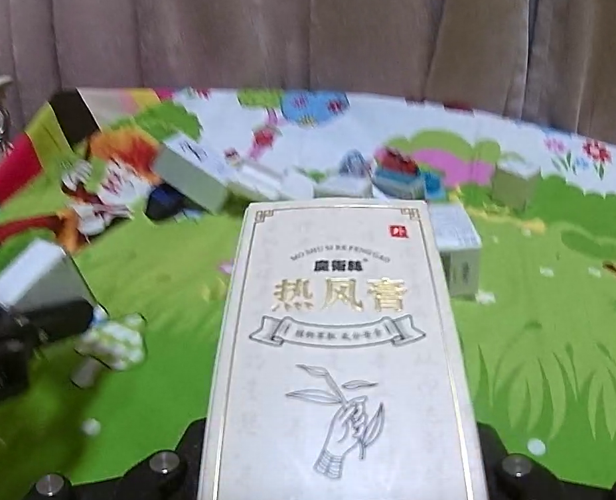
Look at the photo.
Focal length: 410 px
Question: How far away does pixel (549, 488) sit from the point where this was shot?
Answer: 2.4 inches.

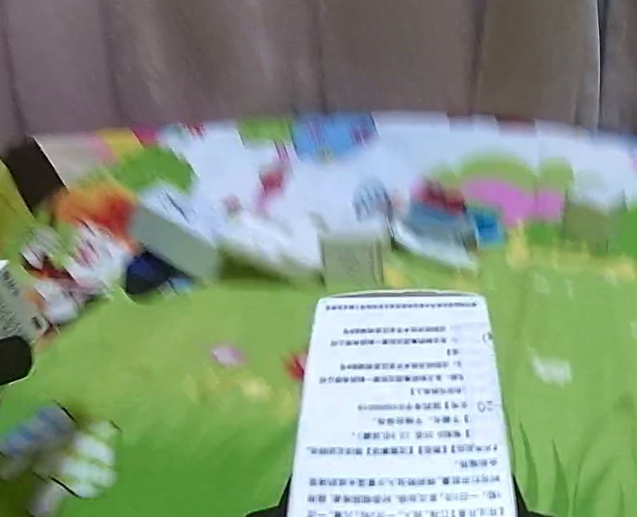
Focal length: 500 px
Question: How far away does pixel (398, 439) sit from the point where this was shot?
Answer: 3.4 inches.

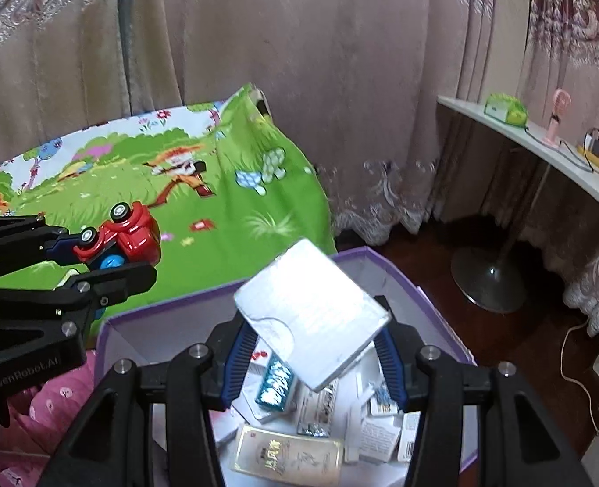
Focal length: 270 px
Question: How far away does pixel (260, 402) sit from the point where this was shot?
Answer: 8.9 inches.

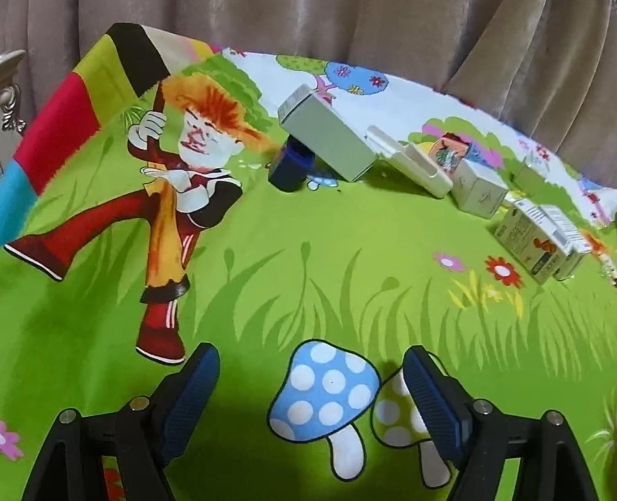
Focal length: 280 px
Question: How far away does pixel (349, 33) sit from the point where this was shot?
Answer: 14.1 inches.

